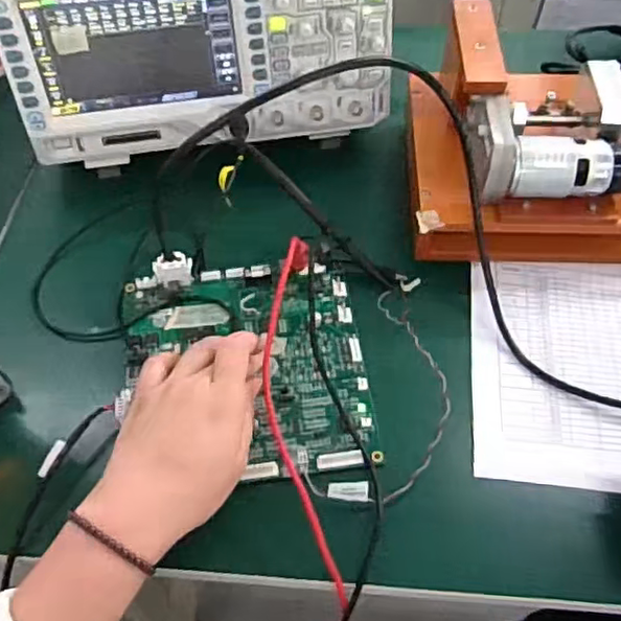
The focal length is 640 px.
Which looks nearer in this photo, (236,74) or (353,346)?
(353,346)

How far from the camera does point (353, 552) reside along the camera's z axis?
1.317 feet

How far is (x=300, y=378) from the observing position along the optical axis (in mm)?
477

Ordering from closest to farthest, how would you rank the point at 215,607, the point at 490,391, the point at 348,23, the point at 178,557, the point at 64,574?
1. the point at 64,574
2. the point at 178,557
3. the point at 490,391
4. the point at 348,23
5. the point at 215,607

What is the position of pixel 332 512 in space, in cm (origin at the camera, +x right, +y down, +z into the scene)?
(1.4, 12.9, 40.9)

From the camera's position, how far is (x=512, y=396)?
0.474 m

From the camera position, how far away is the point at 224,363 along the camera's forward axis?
398 millimetres

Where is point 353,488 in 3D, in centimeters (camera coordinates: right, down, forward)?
(2.8, 11.5, 41.2)

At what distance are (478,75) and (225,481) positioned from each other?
35.0 centimetres

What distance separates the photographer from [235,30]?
517 mm

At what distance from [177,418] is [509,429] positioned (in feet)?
0.776

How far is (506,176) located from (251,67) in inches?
8.96

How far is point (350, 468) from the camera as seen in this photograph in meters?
0.433

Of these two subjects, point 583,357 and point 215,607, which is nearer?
point 583,357

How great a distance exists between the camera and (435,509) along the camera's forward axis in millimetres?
421

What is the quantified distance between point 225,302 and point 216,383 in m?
0.137

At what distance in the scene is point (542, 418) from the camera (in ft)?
1.515

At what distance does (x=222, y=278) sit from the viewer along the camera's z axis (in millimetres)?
528

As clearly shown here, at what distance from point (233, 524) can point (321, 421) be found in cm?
9.2

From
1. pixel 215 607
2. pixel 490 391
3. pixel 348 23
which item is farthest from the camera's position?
pixel 215 607

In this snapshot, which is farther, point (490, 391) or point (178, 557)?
point (490, 391)

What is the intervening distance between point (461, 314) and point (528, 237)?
80mm

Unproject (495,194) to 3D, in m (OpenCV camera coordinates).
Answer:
(0.140, -0.088, 0.488)
